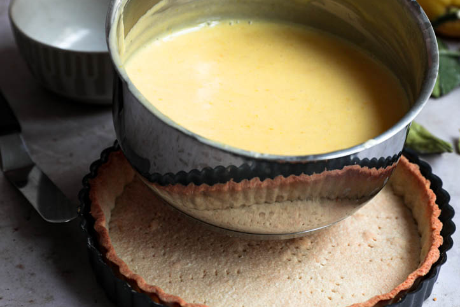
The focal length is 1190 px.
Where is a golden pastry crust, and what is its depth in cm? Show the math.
Pixel: (267, 262)
Endpoints: (102, 249), (435, 258)
Size in the image = sqrt((435 - 102)^2 + (258 - 249)^2) = 333 px
Physical size ≈ 21.9 cm
Depth = focal length * physical size / size in the image = 1190 * 21.9 / 333 = 78.3 cm
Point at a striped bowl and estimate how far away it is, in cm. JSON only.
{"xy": [67, 30], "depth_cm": 100.4}
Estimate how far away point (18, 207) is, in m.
0.84
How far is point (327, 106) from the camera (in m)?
0.80
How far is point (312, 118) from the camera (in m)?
0.79
